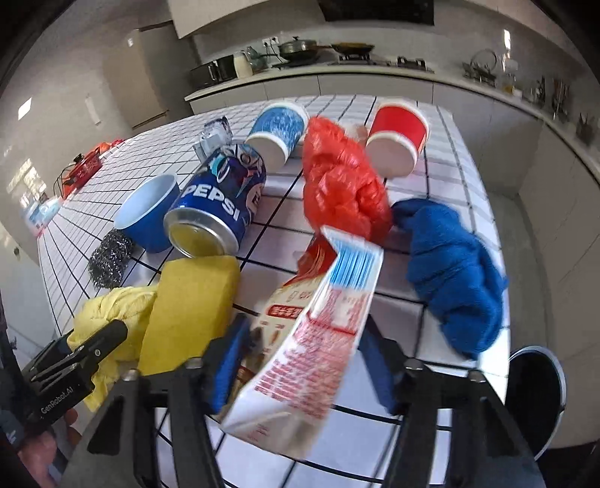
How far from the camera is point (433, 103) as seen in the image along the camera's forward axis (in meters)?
1.038

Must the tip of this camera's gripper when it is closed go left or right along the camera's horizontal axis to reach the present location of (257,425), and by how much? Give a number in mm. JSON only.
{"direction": "left", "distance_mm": 19}

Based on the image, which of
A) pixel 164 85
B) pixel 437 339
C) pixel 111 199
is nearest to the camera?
pixel 437 339

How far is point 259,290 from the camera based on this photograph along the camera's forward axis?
16.3 cm

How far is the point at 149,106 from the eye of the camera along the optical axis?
4.879ft

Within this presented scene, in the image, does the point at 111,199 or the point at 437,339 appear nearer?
the point at 437,339

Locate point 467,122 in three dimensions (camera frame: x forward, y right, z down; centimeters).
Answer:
(101.4, 108.1, -89.7)

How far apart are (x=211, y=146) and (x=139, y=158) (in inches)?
15.56

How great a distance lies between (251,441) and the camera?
0.073 metres

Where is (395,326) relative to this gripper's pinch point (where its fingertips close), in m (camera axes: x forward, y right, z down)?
(0.002, 0.057, 0.005)

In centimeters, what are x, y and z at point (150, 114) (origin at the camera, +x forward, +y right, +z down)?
(156.9, -149.1, -142.9)

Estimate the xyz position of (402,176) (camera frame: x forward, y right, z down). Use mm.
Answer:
(205, 100, -83)

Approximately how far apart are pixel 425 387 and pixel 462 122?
1.689m

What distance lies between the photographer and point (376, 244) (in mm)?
155

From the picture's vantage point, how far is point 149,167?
387 mm

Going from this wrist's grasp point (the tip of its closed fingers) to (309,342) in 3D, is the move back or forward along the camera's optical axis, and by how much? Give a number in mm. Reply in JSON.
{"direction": "back", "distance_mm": 37}

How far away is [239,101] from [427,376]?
2.047 m

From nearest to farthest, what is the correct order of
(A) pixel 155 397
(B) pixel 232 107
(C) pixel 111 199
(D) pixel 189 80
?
(A) pixel 155 397
(C) pixel 111 199
(B) pixel 232 107
(D) pixel 189 80

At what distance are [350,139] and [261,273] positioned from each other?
0.121 metres

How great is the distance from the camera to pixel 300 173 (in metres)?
0.242

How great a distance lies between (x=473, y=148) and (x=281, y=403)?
1800mm

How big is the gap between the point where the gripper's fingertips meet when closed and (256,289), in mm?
51

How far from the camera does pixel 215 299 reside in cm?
13.8

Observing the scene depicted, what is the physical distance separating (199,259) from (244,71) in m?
1.912

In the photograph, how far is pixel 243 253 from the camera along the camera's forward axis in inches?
7.34
